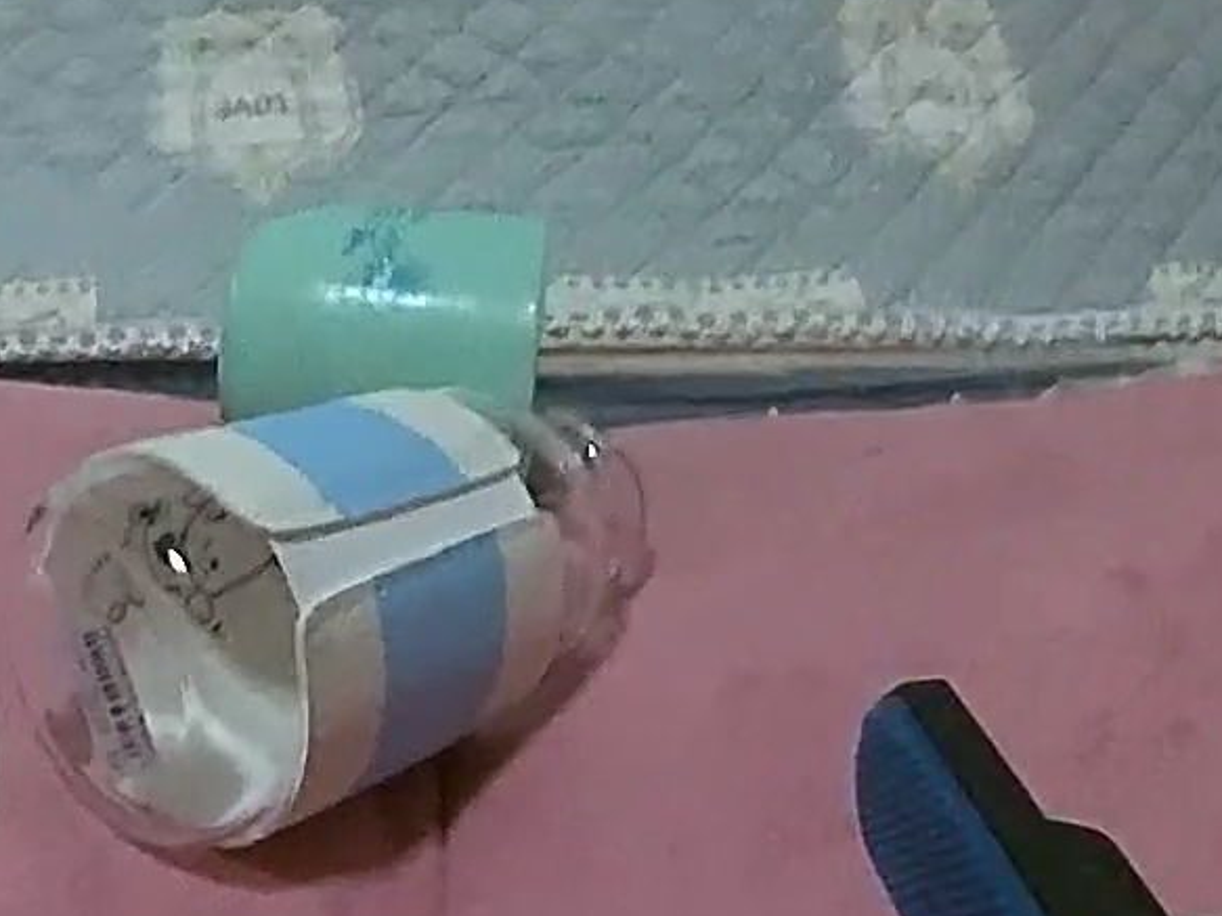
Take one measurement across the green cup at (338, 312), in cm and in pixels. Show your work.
True size ≈ 8.8 cm
Edges: (224, 314), (541, 309)
Size in pixels = √((541 − 224)² + (314 − 309)²) = 317 px
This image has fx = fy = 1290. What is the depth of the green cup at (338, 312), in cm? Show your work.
Distance = focal length × true size / size in pixels = 1290 × 8.8 / 317 = 35.8 cm
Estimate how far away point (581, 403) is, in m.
0.48
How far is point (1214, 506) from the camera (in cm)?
32.6
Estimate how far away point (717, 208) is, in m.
0.51
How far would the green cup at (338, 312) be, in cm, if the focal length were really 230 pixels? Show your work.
Distance = focal length × true size / size in pixels = 230 × 8.8 / 317 = 6.4 cm
